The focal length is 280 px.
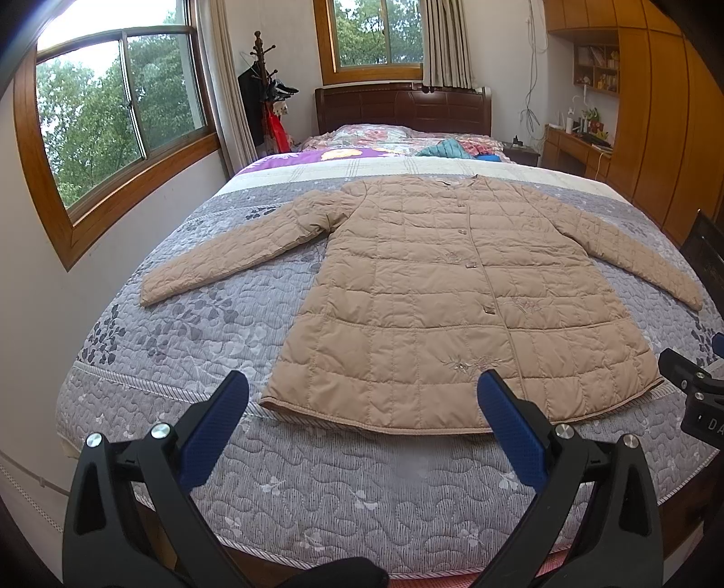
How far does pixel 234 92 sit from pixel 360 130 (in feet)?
3.883

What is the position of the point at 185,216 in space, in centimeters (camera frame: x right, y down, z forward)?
(-111.8, -50.6, 141.7)

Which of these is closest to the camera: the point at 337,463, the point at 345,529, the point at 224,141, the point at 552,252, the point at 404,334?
the point at 345,529

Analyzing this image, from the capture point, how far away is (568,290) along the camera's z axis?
32.2 centimetres

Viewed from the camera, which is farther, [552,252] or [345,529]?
[552,252]

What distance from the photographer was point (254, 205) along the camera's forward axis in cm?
63.0

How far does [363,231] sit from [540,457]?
1.377 ft

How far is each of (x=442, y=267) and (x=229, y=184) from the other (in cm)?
79.9

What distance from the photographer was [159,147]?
115.7cm

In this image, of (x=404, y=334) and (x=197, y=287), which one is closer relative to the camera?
(x=404, y=334)

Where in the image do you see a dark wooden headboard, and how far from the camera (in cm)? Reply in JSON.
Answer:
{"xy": [403, 109], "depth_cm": 229.4}

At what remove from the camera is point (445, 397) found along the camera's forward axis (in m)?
0.240

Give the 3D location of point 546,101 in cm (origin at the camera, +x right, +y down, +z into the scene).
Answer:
(198.8, -216.3, 197.3)

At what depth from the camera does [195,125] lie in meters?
1.440

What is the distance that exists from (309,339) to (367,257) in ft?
0.525

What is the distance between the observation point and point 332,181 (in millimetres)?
688

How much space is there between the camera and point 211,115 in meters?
1.469

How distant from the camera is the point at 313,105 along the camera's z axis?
7.669 ft

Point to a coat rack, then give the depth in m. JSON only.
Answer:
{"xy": [263, 91], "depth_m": 1.721}

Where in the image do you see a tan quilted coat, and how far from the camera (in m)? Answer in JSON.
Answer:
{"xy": [435, 290], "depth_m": 0.338}

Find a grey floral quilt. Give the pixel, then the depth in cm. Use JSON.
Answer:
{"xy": [190, 326], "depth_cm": 35.2}

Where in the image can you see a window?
(118, 113)
